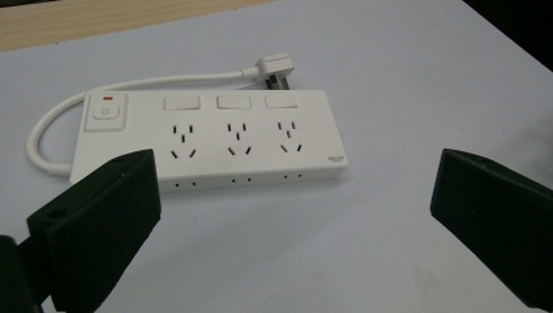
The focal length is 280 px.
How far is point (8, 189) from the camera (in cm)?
20.8
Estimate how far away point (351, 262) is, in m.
0.228
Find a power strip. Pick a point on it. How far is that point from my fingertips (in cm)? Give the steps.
Where the fingertips would meet: at (301, 161), depth ≈ 11.2 cm
Power strip: at (231, 138), depth ≈ 23.5 cm
Forward = object depth - fingertip depth = 23.5 - 11.2 = 12.3 cm
Right of the fingertips ≈ -4.7 cm
Down from the fingertips ≈ -1.7 cm
Straight-line distance = sqrt(forward^2 + right^2 + down^2) = sqrt(12.3^2 + (-4.7)^2 + (-1.7)^2) = 13.3 cm
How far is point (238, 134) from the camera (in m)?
0.240
